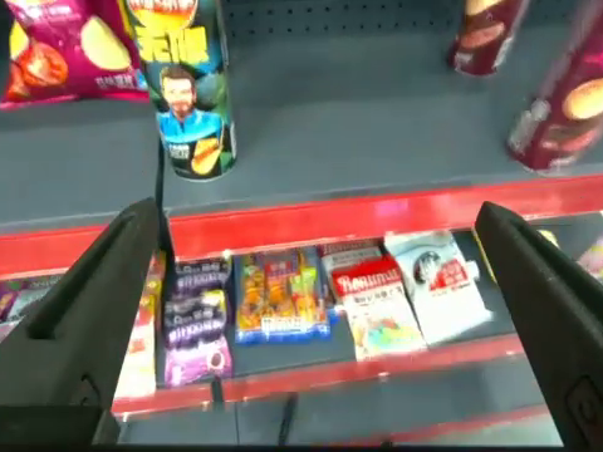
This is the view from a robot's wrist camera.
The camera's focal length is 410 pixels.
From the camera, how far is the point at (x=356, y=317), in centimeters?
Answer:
Roughly 72.4cm from the viewpoint.
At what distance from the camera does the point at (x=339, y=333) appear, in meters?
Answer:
0.723m, roughly.
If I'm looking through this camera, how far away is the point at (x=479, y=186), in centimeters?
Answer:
It's about 38.5cm away.
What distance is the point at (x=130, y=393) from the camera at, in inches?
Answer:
Around 25.2in.
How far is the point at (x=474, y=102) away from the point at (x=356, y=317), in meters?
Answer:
About 0.401m apart.
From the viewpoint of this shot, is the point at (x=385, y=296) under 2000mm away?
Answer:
yes
